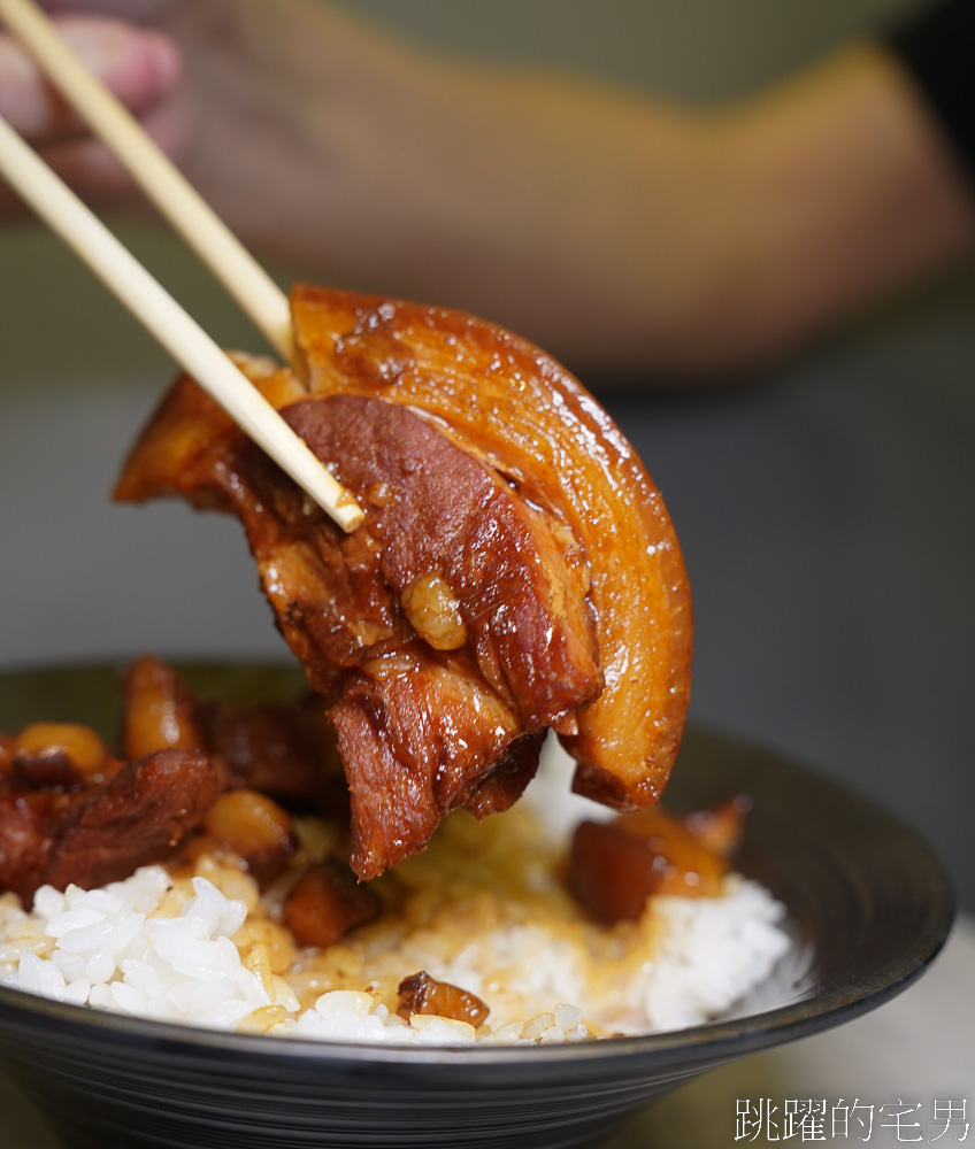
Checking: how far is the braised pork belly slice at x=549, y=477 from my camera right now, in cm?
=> 26.7
